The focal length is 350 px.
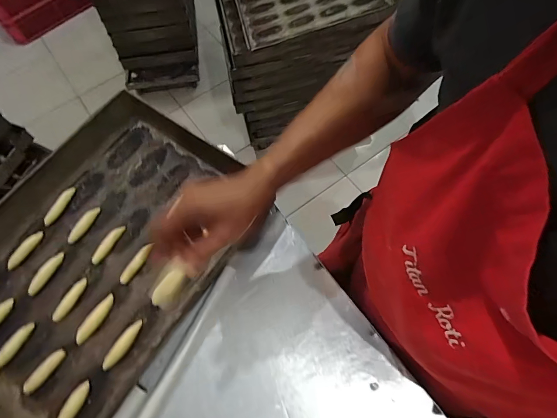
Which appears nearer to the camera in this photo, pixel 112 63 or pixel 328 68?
pixel 328 68

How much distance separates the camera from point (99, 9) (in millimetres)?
1337

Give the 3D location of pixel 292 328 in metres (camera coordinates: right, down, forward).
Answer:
(0.020, 0.184, 0.546)

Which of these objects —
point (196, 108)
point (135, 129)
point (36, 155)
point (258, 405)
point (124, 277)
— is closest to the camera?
point (258, 405)

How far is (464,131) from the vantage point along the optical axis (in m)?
0.23

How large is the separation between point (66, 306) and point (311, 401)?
405mm

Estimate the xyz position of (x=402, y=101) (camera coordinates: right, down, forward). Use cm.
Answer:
(15.3, -13.4, 44.4)

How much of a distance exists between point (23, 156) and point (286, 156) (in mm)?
1178

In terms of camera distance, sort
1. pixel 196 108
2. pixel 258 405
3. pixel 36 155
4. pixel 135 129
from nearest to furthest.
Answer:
pixel 258 405
pixel 135 129
pixel 36 155
pixel 196 108

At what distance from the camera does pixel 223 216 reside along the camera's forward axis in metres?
0.39

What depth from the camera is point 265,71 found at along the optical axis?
1187 mm

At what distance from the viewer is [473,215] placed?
24.3 cm

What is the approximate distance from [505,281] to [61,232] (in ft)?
2.08

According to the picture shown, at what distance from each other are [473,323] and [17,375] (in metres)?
0.61

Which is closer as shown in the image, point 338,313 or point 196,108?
point 338,313

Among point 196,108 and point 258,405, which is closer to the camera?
point 258,405

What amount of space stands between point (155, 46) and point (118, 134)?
1.04 metres

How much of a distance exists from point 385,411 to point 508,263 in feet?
1.24

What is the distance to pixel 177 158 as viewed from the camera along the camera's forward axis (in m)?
0.66

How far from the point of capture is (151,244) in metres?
0.57

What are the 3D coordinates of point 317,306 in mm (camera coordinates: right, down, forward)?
(60, 152, 558)

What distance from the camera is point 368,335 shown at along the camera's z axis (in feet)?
1.77

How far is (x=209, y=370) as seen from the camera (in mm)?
513
